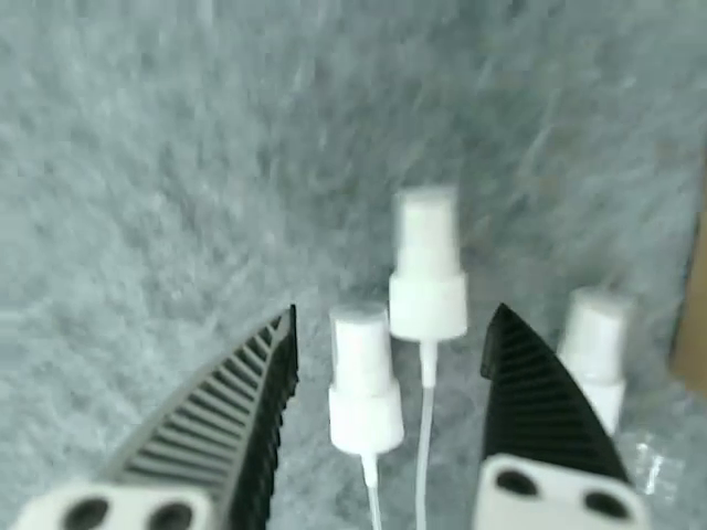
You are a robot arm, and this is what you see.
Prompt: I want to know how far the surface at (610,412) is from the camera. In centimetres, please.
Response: Roughly 14.6 cm.

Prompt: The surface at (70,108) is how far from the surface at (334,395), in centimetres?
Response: Around 11.0 cm.

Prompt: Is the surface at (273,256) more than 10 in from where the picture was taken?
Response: no

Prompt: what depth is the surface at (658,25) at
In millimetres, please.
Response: 130 mm from the camera.

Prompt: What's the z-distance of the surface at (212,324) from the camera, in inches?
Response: 6.1 in, roughly.

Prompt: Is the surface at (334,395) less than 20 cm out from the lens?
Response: yes

